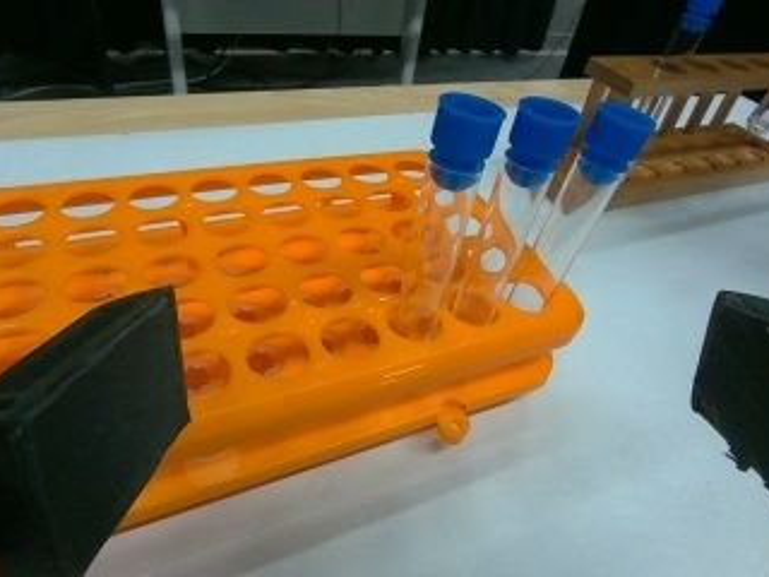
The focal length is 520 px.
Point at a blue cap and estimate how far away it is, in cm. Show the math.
Pixel: (546, 121)
Edges: (524, 186), (553, 100)
Span in pixels = √((553 − 524)² + (186 − 100)²) = 91 px
Real span ≈ 2.3 cm
Distance = focal length × real span / span in pixels = 520 × 2.3 / 91 = 13.1 cm
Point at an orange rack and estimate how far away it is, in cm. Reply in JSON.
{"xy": [275, 239], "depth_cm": 19.0}
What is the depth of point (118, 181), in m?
0.202
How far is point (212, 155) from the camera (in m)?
0.318
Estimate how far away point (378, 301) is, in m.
0.173
